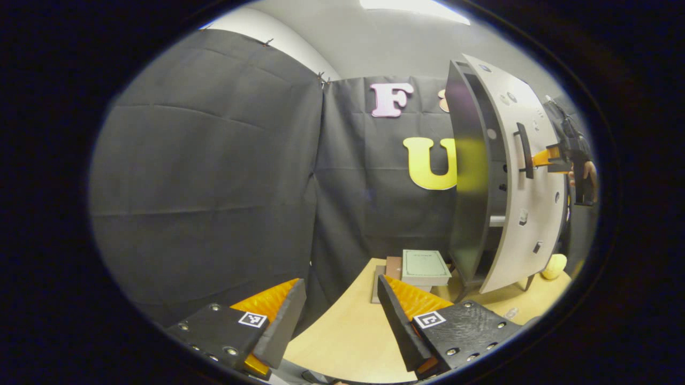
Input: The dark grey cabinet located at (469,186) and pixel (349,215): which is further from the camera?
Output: Pixel (349,215)
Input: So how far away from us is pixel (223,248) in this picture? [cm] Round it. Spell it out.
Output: Fifty-one centimetres
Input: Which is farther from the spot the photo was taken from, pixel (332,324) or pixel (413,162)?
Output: Pixel (413,162)
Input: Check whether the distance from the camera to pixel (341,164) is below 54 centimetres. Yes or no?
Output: No
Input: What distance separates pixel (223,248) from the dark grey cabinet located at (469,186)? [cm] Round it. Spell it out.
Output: Ninety-four centimetres
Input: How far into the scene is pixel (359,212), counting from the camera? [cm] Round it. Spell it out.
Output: Ninety-six centimetres
